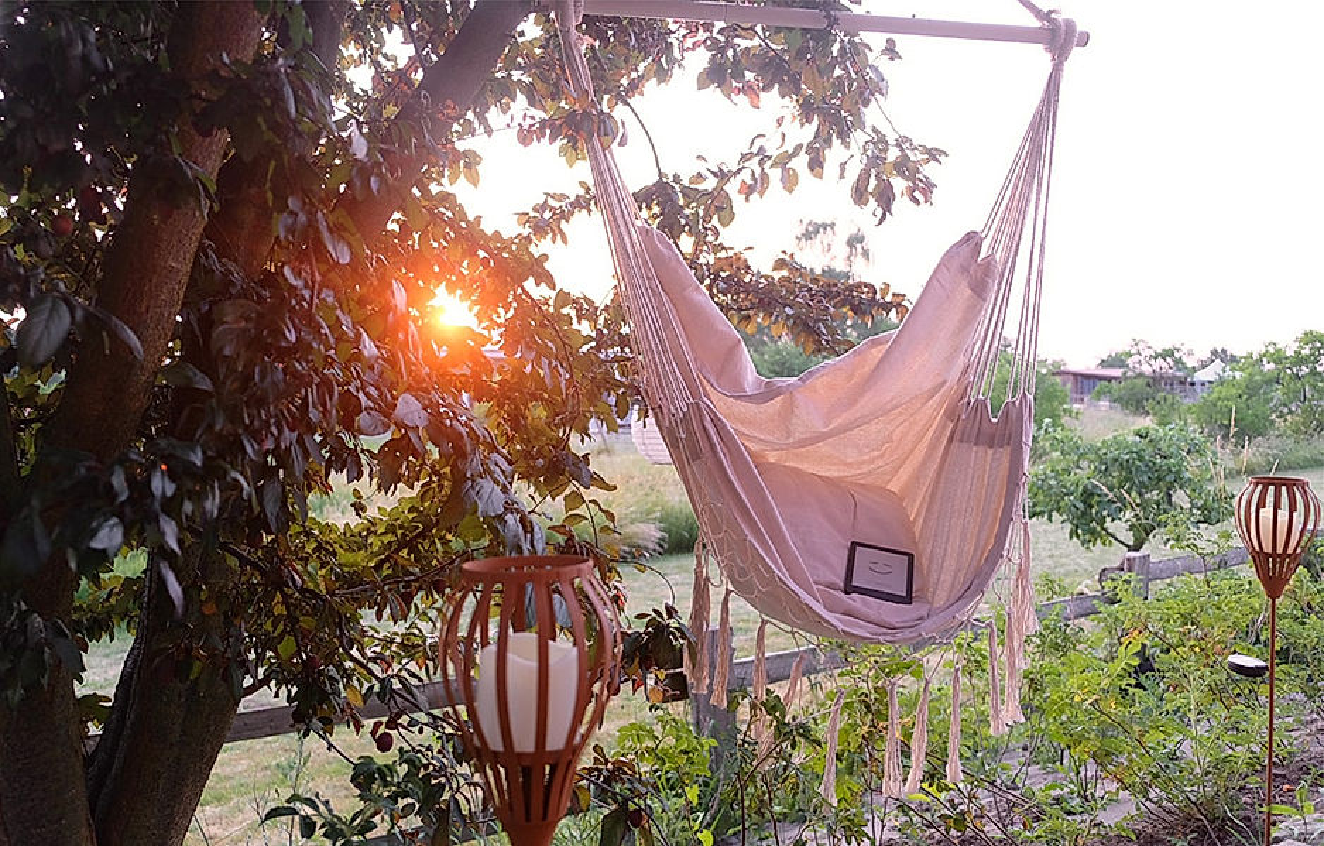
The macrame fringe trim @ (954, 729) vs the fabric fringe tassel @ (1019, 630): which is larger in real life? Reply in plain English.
Of the fabric fringe tassel @ (1019, 630) and the macrame fringe trim @ (954, 729), the one you would call bigger is the fabric fringe tassel.
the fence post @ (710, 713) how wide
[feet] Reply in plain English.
For the fence post @ (710, 713), the width is 0.4 ft.
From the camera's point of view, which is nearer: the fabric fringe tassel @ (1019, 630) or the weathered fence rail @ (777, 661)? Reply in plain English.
Between the fabric fringe tassel @ (1019, 630) and the weathered fence rail @ (777, 661), the one more in the foreground is the fabric fringe tassel.
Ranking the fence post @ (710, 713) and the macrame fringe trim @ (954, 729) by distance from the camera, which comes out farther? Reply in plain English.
Comparing the macrame fringe trim @ (954, 729) and the fence post @ (710, 713), the more distant object is the fence post.
